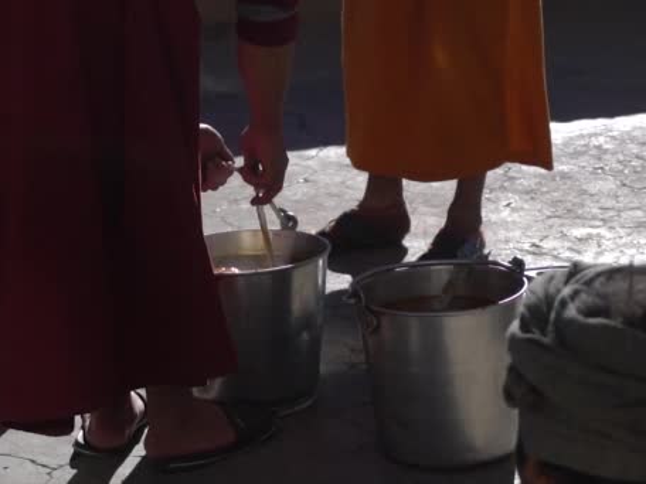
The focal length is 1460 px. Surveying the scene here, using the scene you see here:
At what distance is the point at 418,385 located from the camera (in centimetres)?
253

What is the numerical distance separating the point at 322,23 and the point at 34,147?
4.78m

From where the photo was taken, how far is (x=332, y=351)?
328 centimetres

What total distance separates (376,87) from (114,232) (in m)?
1.19

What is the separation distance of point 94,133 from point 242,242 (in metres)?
0.64

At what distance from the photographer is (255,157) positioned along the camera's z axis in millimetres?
2716

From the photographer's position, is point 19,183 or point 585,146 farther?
point 585,146

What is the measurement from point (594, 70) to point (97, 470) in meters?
3.76

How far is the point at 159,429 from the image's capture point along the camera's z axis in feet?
9.00

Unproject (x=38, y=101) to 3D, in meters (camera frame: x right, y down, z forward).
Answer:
(-0.47, -0.23, 2.38)

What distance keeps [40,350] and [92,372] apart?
100 mm

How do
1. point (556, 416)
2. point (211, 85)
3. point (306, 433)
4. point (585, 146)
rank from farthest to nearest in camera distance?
1. point (211, 85)
2. point (585, 146)
3. point (306, 433)
4. point (556, 416)

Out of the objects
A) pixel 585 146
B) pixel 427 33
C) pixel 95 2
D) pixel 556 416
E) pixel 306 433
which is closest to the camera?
pixel 556 416

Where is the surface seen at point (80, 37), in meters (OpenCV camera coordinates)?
(-0.40, -0.34, 2.38)

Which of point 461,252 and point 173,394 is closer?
point 173,394

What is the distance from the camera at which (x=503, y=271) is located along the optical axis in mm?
2639

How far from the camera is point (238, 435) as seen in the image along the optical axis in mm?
2784

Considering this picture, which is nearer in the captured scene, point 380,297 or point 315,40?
point 380,297

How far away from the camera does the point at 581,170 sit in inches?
179

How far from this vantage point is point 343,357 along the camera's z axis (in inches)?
128

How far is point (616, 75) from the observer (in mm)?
5854

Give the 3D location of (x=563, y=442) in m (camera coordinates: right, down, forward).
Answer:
(0.29, 0.24, 1.77)

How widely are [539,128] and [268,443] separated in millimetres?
1160
